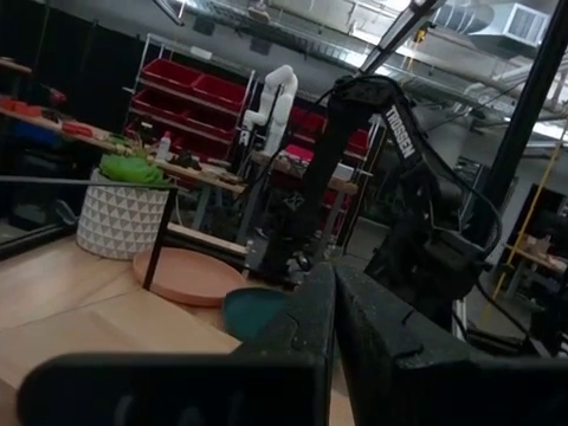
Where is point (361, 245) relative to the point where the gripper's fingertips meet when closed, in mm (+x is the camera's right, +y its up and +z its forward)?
(816, -328, 3958)

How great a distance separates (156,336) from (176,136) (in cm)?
335.5

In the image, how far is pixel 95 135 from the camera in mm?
2940

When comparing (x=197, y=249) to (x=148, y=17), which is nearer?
(x=197, y=249)

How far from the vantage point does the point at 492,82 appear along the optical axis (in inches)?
152.86

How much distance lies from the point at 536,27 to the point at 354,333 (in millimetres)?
3913

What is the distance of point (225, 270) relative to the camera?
2.391 feet

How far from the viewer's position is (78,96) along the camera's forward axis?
3762 millimetres

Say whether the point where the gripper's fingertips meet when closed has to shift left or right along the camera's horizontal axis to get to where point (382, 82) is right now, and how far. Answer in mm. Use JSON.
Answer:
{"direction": "right", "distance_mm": 144}

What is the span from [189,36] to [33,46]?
1571mm

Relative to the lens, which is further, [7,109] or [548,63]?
[7,109]

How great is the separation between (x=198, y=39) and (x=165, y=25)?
0.377m

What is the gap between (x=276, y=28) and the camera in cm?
444.5

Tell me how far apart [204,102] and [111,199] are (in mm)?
3074

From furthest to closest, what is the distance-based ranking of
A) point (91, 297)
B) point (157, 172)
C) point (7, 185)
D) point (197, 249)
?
1. point (197, 249)
2. point (157, 172)
3. point (91, 297)
4. point (7, 185)

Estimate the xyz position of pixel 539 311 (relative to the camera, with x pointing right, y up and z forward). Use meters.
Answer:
(0.553, -0.214, 0.794)

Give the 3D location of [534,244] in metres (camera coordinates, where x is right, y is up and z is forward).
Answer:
(2.694, -0.337, 3.956)

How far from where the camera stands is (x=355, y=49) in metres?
4.405

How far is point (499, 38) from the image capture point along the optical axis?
3141mm

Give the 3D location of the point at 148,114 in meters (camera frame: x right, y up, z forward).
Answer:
(-1.209, 0.884, 3.498)

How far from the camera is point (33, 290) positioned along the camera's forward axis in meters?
0.483

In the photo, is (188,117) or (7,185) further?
(188,117)

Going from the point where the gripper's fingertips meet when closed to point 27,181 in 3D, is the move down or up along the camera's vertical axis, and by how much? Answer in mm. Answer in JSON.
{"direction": "up", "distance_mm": 43}

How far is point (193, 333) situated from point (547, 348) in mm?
763

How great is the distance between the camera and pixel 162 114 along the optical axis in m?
3.493

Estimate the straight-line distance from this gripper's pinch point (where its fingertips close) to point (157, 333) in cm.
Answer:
33.0

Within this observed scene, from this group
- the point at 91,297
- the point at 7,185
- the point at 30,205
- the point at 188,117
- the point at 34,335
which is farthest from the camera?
the point at 188,117
